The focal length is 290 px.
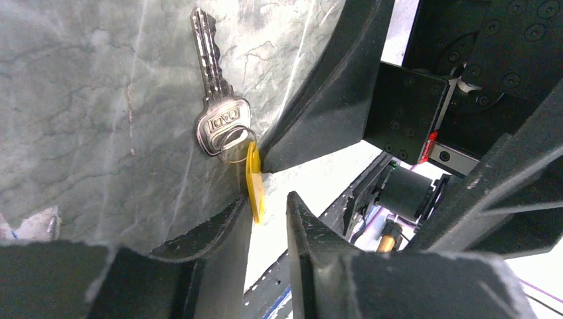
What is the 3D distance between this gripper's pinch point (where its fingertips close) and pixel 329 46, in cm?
8.7

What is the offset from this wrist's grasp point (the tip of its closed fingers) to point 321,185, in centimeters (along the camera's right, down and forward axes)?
(4.0, 0.3, 9.1)

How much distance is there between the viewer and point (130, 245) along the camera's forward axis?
0.103 meters

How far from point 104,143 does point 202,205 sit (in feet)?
0.178

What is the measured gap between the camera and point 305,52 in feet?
0.470

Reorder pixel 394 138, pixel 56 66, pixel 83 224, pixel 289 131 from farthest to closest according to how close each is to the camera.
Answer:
pixel 394 138 > pixel 289 131 > pixel 83 224 > pixel 56 66

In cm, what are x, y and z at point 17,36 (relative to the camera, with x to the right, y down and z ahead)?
(-5.4, -2.5, 5.8)

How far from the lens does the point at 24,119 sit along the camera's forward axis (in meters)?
0.064

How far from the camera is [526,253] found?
0.109 m

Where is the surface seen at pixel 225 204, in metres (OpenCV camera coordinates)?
(-0.027, 0.021, 0.140)

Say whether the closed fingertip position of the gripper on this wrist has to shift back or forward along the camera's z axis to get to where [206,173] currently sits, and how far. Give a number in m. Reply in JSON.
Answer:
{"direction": "back", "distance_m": 0.029}

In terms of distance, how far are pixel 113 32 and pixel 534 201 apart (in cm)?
14.1

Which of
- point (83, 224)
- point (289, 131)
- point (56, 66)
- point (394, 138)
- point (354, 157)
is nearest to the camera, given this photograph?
point (56, 66)

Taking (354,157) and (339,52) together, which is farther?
(354,157)

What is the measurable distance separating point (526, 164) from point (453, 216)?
26mm

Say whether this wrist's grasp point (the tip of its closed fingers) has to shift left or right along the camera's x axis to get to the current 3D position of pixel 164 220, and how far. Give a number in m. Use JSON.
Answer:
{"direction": "left", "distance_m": 0.039}

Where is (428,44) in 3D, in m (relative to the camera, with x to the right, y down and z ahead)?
(0.080, -0.063, 0.154)

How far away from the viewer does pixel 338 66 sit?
0.143m

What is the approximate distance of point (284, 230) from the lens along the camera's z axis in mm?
215

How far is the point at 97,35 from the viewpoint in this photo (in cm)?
6.9

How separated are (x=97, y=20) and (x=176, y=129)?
40 millimetres

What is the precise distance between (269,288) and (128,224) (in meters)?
0.168

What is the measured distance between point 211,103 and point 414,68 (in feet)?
0.392

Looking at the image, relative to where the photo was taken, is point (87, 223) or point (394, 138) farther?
point (394, 138)

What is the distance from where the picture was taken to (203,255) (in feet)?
0.216

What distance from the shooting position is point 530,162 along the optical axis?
0.275ft

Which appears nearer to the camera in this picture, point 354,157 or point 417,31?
point 417,31
